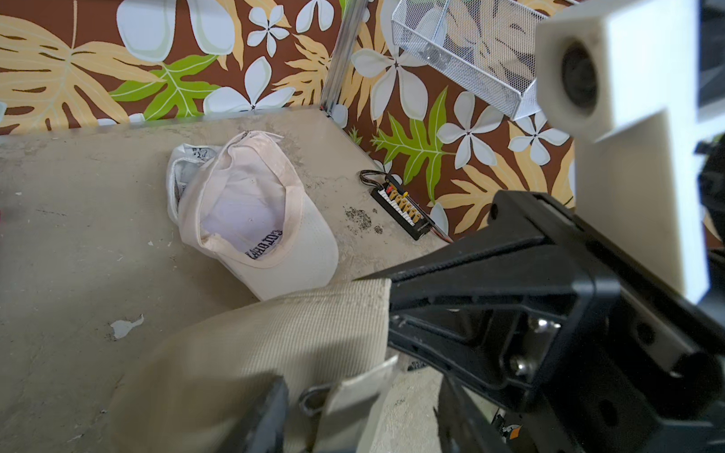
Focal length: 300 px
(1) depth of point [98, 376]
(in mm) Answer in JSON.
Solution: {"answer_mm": 310}
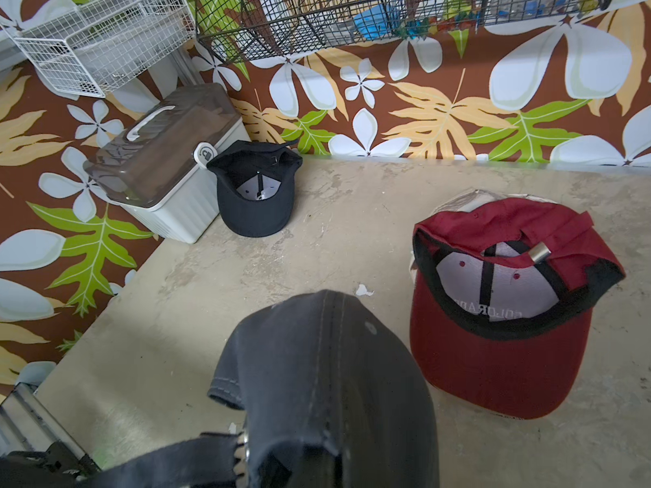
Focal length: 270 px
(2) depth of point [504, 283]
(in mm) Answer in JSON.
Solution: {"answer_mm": 372}
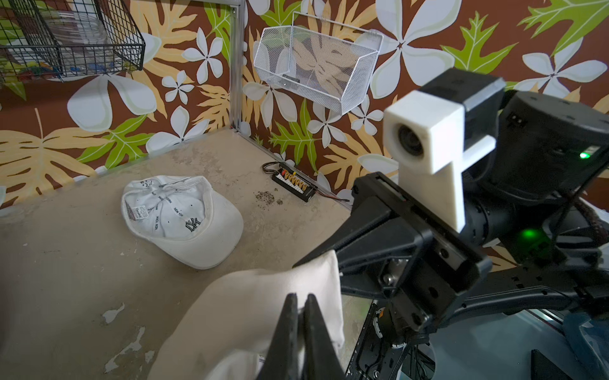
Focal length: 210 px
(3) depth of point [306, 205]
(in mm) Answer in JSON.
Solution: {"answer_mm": 651}
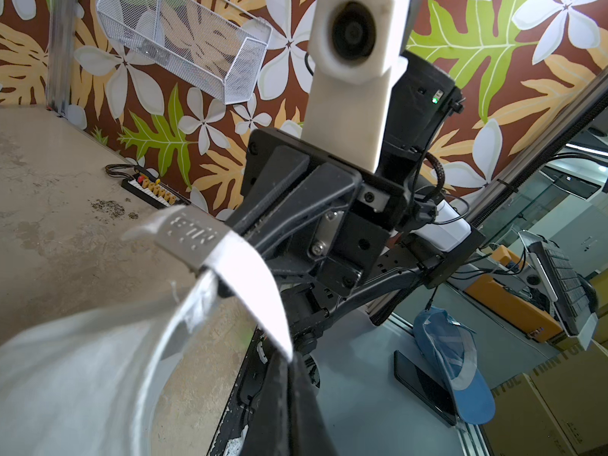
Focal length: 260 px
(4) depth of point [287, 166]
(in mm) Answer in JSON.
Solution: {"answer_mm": 132}
